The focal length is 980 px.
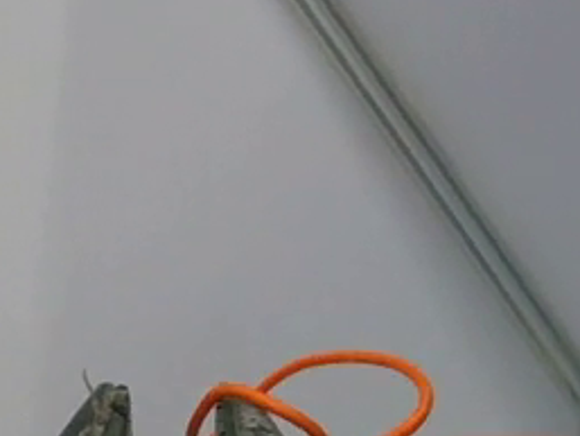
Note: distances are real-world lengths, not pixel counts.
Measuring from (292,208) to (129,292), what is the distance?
0.202m

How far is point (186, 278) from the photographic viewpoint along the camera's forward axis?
0.858 metres

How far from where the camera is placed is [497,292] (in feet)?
3.600

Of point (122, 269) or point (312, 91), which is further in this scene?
point (312, 91)

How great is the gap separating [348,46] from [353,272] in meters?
0.232

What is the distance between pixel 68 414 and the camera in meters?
0.123

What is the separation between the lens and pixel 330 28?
1014mm

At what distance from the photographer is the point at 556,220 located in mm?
1028

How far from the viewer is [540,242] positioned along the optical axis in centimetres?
105.3

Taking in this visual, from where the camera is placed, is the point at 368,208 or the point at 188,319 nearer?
the point at 188,319

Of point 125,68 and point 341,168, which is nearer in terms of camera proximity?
point 125,68

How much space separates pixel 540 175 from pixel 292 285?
27.7 centimetres

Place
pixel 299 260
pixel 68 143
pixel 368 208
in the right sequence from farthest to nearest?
pixel 368 208
pixel 299 260
pixel 68 143

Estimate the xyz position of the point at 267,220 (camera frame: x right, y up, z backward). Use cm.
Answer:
(-2.4, -0.3, -92.9)

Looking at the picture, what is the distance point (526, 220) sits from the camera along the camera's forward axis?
104.7cm

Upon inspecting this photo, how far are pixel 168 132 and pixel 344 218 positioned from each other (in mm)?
210

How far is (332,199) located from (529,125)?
20.0 centimetres

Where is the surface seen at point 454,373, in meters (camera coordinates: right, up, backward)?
(0.168, -0.163, -1.032)

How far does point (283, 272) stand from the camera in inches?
36.41

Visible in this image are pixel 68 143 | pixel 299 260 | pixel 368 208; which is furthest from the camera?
pixel 368 208

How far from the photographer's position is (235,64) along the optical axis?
0.949 m

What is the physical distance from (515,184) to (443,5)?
200mm

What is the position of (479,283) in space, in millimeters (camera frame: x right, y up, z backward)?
(201, -73, -1084)
